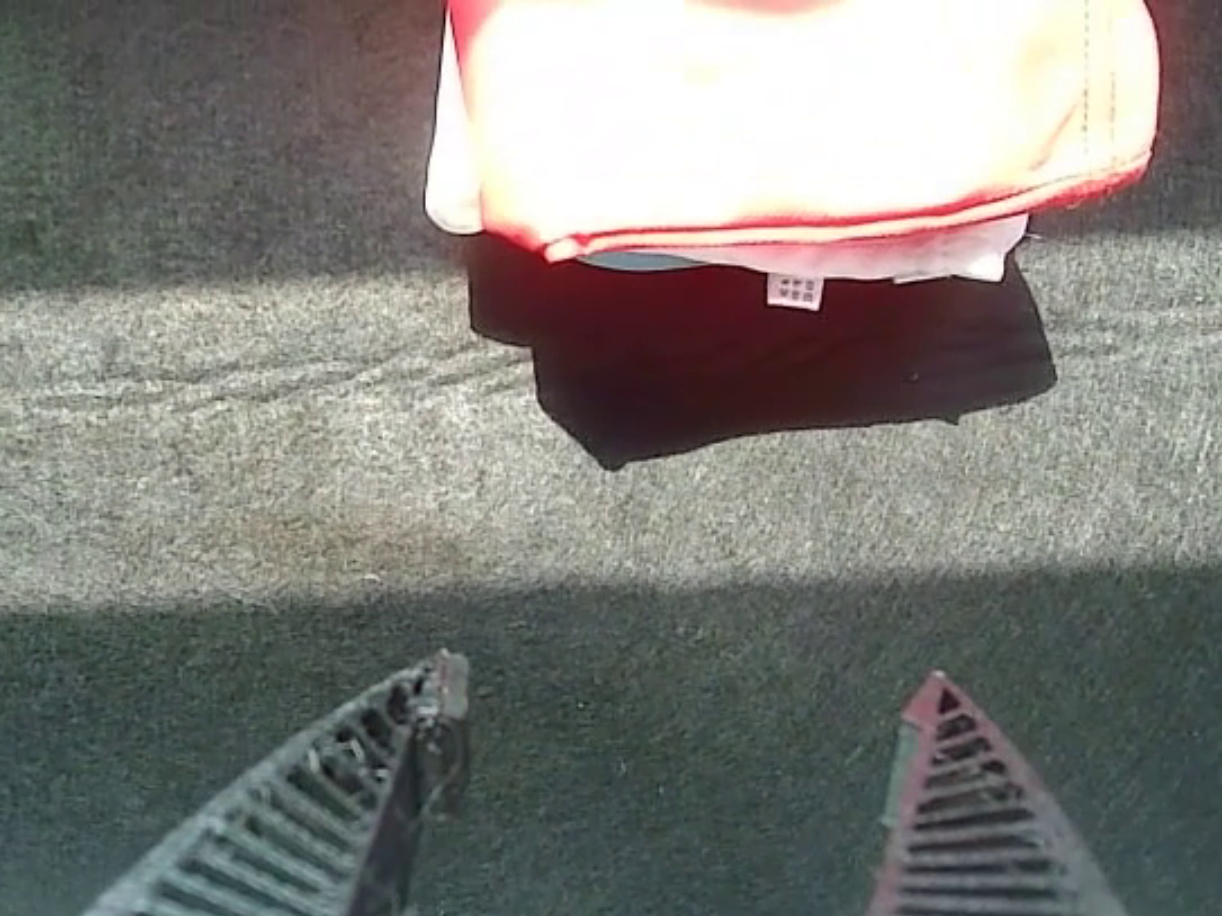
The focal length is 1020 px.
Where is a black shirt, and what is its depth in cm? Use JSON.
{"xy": [775, 372], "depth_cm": 30.6}
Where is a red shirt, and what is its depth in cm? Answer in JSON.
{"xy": [800, 100], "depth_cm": 22.3}
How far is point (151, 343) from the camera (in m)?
0.299
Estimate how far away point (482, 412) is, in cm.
30.1
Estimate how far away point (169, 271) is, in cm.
30.1
